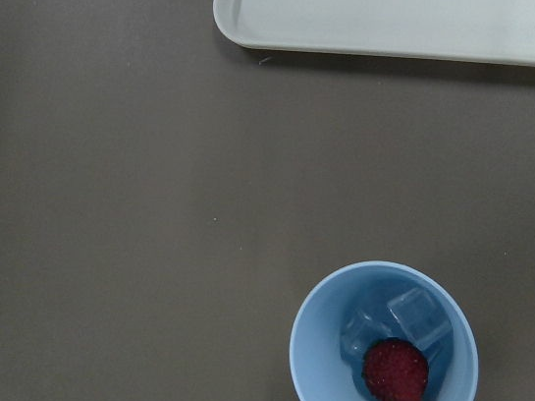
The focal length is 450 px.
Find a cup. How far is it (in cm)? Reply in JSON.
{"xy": [344, 299], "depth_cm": 22.2}
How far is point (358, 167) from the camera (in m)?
0.29
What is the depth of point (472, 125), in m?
0.27
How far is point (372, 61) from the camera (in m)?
0.30
